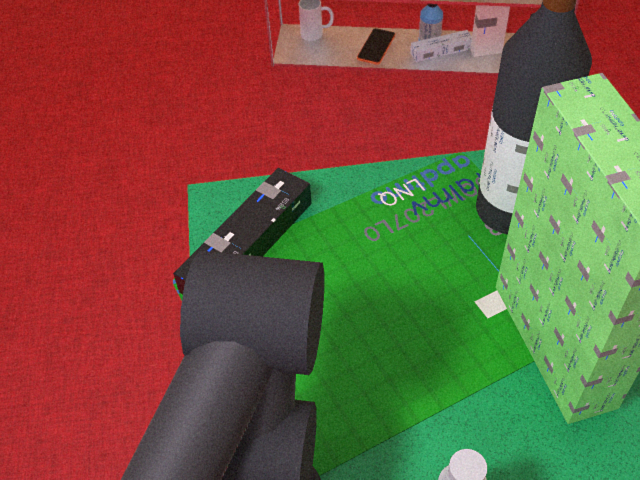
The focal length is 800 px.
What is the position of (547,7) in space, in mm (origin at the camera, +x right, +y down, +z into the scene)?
(212, -216, 746)

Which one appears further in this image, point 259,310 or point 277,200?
point 277,200

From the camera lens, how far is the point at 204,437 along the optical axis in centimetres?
56.0

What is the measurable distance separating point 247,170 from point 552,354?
1477mm

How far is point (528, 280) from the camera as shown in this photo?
0.812 metres

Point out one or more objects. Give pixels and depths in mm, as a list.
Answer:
- bottle (516, 99): 805 mm

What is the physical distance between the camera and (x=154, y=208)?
6.920ft

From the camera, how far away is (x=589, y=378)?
28.77 inches

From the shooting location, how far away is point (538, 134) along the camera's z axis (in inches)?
27.84

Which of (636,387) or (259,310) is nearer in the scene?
(259,310)

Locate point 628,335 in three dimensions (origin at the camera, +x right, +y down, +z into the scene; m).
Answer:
(0.263, 0.081, 0.683)

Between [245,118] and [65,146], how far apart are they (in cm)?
51.3

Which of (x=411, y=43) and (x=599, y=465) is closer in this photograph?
(x=599, y=465)

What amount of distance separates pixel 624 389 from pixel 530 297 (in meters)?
0.125

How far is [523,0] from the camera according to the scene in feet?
7.169

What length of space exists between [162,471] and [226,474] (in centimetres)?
6.5

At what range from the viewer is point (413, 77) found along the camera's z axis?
2388 mm

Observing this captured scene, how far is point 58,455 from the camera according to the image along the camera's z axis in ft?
5.553
